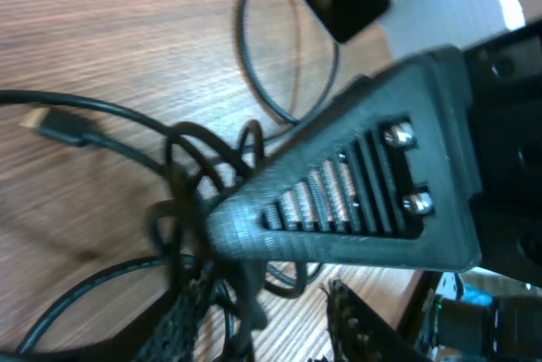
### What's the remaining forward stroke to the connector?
about 8.1 centimetres

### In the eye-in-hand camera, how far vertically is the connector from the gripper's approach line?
up: 2.7 centimetres

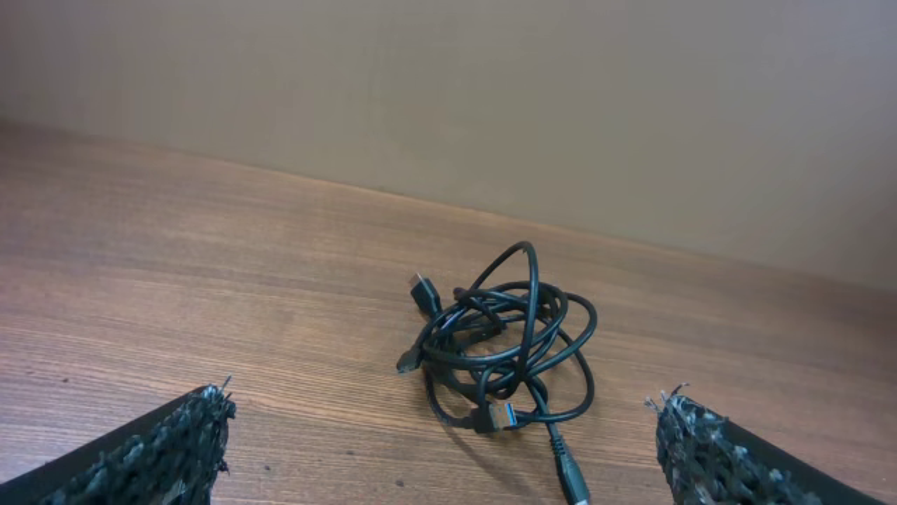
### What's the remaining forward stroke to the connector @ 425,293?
about 26.9 centimetres

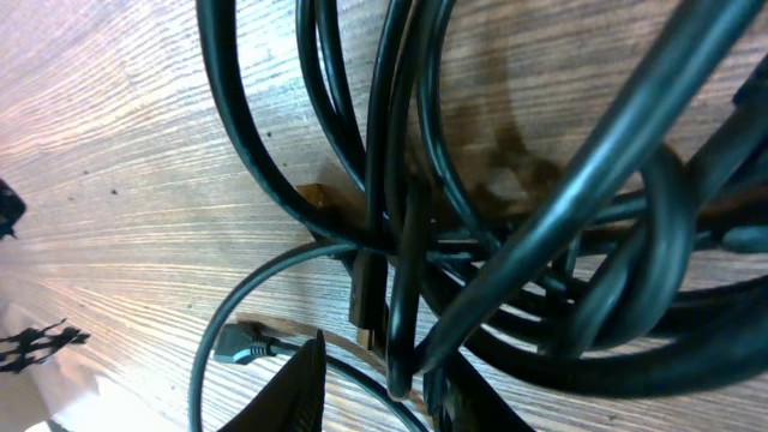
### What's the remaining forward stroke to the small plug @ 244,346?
about 8.5 centimetres

